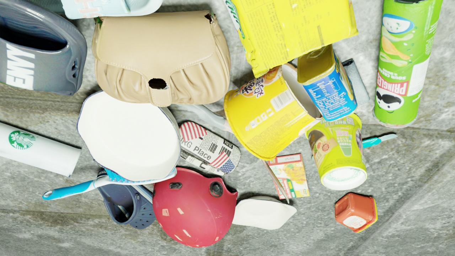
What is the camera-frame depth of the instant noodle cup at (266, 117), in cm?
53.0
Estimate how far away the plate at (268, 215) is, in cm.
91.1
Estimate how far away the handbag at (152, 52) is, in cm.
48.6
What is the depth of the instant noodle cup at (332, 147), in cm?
62.2
